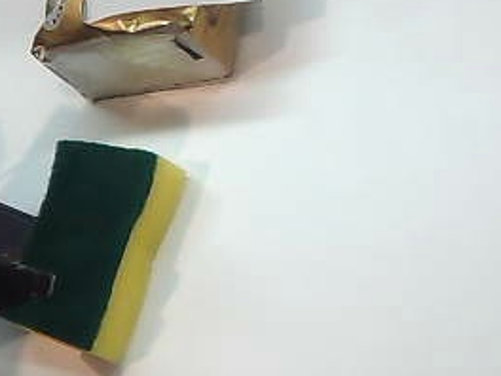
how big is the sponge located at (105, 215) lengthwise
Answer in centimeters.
10.1 centimeters
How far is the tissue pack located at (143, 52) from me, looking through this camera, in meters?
0.428 meters
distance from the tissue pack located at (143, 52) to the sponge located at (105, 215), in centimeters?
8.3 centimeters
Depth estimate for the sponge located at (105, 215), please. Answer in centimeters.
43.0 centimeters
